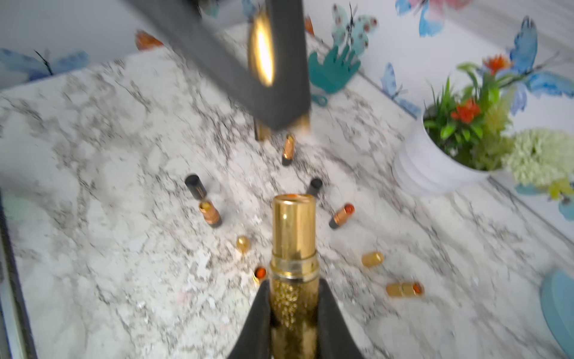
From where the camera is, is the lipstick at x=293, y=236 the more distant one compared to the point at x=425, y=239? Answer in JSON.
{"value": false}
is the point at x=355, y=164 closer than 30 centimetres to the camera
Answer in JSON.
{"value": false}
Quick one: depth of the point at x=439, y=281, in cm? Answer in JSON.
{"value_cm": 30.7}
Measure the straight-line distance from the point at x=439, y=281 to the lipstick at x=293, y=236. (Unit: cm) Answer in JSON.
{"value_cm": 35.4}
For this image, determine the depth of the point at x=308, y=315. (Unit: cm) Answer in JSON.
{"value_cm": 7.2}
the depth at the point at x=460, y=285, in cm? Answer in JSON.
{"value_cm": 30.8}
